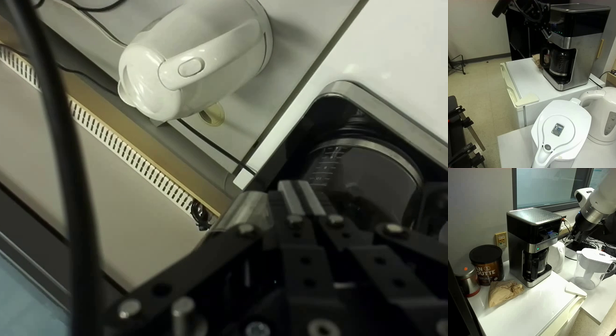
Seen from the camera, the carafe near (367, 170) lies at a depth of 324 mm.
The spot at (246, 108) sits 674 mm from the camera.
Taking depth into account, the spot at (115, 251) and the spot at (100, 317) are 568 mm apart.
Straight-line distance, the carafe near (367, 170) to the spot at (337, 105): 87 mm.
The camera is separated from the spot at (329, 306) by 77 mm.
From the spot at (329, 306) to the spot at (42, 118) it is 777 mm.
